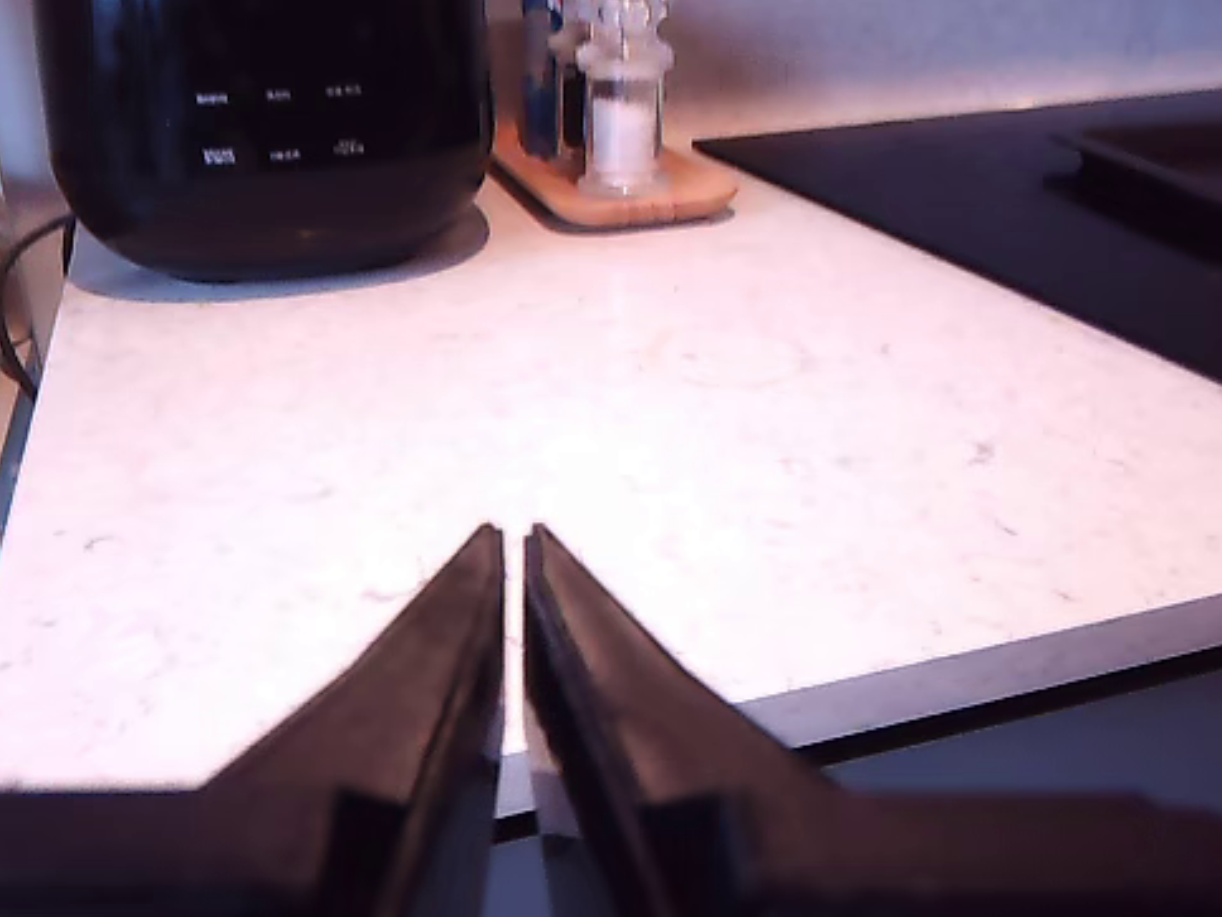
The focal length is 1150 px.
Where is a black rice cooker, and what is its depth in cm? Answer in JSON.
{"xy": [263, 51], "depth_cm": 54.8}
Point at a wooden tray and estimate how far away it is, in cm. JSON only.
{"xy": [637, 208], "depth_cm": 70.1}
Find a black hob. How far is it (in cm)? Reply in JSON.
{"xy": [1084, 213], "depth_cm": 71.0}
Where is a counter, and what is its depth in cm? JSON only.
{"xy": [629, 440], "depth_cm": 43.1}
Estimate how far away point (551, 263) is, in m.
0.644
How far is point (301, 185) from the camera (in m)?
0.574
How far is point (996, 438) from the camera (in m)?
0.420
